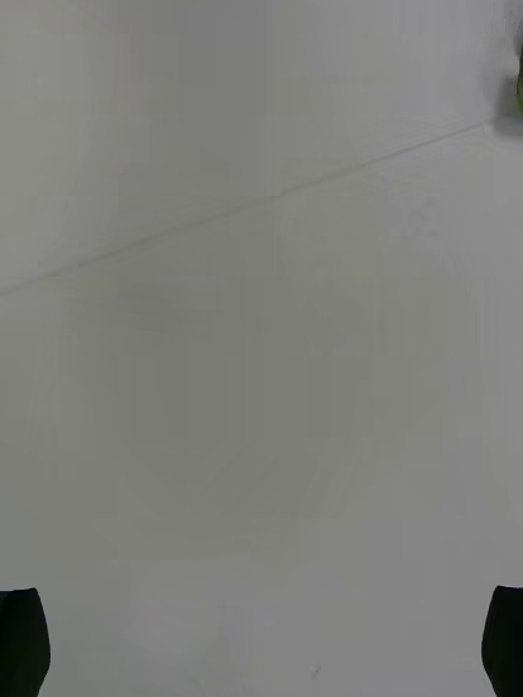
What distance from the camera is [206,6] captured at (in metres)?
0.338

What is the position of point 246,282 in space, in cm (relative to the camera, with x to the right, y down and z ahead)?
(-0.9, -4.2, 31.9)

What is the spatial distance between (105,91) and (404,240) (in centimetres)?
22.6

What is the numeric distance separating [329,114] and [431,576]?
0.296m

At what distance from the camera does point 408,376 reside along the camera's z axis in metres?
0.305

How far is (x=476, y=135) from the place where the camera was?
0.315 meters

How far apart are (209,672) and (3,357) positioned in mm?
242

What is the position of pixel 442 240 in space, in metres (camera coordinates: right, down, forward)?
(0.112, -0.067, 0.311)

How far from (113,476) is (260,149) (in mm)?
233

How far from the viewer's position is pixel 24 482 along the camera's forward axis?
32.1cm

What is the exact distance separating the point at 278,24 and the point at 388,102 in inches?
3.62

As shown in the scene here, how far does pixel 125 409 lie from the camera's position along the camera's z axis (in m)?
0.319

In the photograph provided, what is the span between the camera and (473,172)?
0.313 meters

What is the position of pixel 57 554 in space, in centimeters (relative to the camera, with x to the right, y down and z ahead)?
(-13.2, 13.4, 31.5)

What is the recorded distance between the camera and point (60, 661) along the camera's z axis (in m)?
0.308

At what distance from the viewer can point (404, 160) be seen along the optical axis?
1.041 ft

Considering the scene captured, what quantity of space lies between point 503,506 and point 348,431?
0.101 m

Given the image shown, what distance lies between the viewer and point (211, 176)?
1.075 ft
